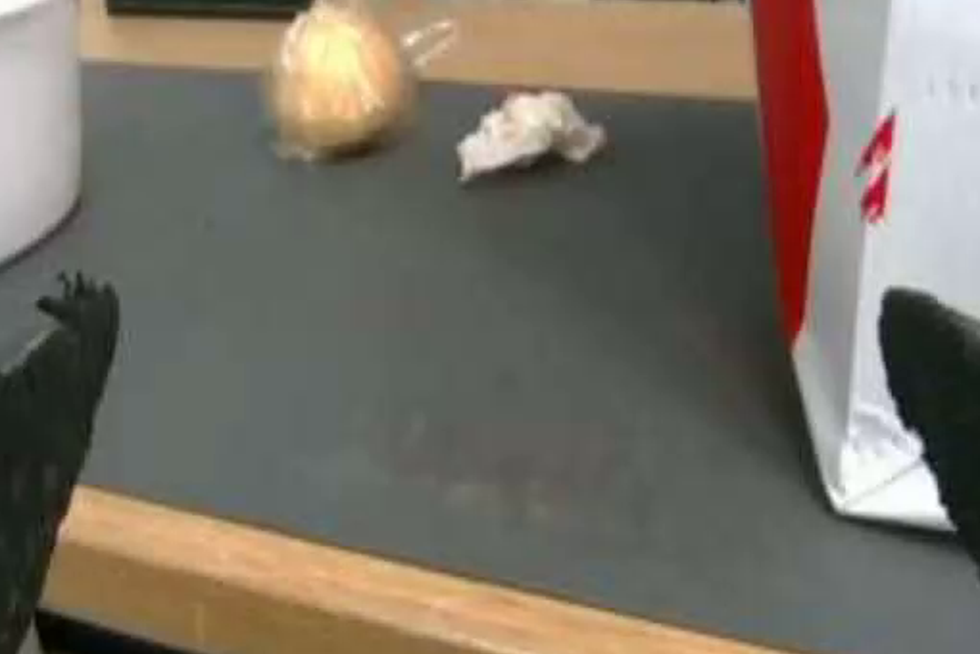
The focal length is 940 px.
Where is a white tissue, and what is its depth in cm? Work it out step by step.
Position in the image: (537, 125)
Opposite edges: (459, 143), (588, 121)
Apparent size = sqrt((588 - 459)**2 + (143 - 121)**2) = 131 px
Actual size ~ 7.2 cm
Depth = focal length * actual size / apparent size = 940 * 7.2 / 131 = 51.7 cm
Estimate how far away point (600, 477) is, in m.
0.307
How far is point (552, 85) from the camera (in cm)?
64.1
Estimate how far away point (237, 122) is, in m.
0.608
